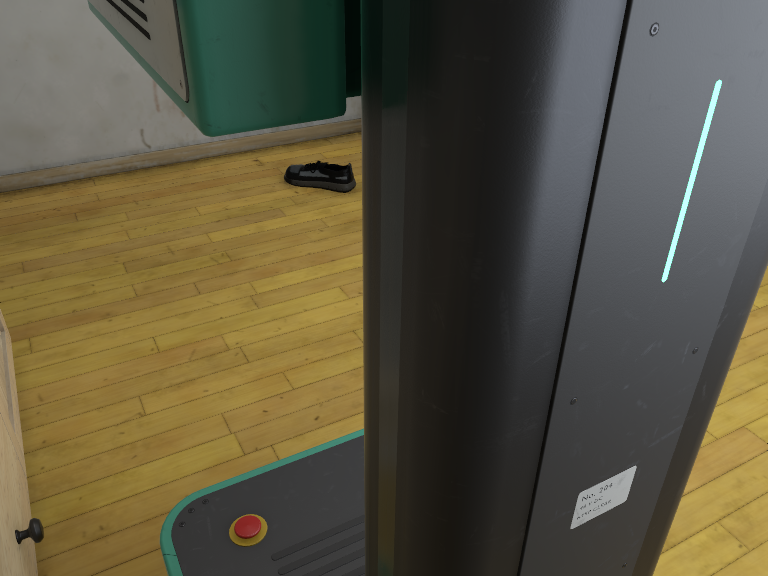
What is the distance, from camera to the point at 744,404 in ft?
4.670

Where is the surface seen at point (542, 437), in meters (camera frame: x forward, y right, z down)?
(0.333, 0.080, 0.075)

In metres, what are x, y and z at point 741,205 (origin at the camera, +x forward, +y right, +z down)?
(0.315, 0.170, -0.039)

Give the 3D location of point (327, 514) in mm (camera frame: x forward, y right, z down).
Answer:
(862, -73, 294)

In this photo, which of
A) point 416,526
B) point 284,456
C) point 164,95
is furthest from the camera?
point 164,95

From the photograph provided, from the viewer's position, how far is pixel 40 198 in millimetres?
2262

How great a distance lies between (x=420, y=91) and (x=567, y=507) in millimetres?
255

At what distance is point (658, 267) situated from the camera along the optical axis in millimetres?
306

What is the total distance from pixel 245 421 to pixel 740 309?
1136 millimetres

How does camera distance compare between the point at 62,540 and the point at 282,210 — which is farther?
the point at 282,210

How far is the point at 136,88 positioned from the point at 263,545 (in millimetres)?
1983

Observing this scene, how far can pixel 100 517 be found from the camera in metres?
1.160

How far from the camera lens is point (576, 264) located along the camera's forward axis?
0.279 m

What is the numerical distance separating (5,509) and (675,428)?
2.810 feet

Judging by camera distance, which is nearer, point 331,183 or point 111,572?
point 111,572

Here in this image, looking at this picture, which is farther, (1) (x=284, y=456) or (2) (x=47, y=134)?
(2) (x=47, y=134)

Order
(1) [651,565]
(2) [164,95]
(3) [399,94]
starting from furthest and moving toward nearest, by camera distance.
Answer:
(2) [164,95], (1) [651,565], (3) [399,94]

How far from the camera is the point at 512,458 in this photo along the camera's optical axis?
32.9 cm

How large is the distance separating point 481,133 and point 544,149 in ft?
0.079

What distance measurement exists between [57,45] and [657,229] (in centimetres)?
235.7

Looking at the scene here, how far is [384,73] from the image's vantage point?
26.6cm

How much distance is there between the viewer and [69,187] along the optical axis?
2.341 metres

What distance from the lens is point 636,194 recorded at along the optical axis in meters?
0.273
